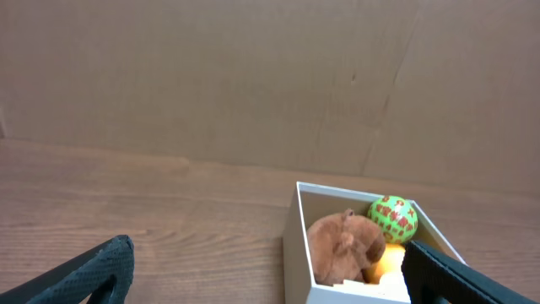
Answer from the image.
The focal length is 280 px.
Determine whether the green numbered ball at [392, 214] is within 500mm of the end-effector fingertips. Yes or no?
Yes

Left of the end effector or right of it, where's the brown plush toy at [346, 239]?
Right, that's it.

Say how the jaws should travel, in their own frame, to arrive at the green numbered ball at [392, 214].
The gripper should go 0.162m right, 0.160m down and 0.220m forward.

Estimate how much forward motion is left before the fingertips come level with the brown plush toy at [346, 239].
The brown plush toy at [346, 239]: 0.173m.

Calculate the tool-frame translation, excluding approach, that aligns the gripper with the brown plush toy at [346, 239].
The sideways and vertical offset from the gripper's axis to the brown plush toy at [346, 239] is 0.089m right and 0.160m down.

